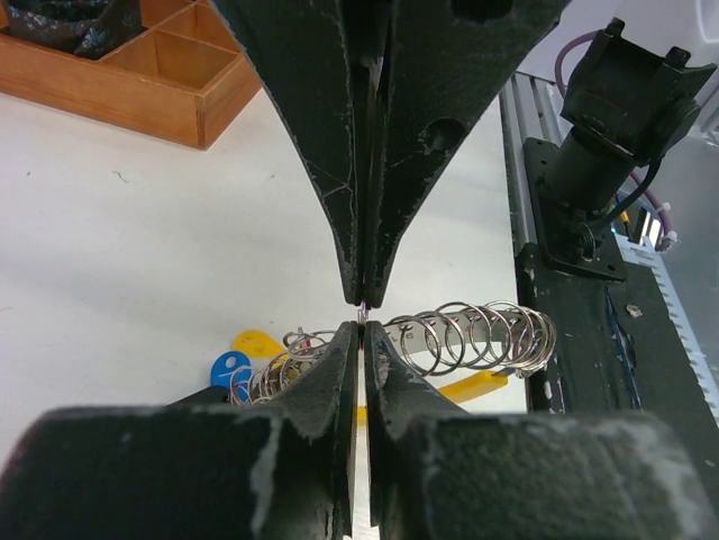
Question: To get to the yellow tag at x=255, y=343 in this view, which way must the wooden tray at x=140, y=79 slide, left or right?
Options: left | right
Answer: right

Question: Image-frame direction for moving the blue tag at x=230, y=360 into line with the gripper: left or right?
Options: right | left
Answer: right

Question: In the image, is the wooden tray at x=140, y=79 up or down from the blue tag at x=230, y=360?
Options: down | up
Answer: up

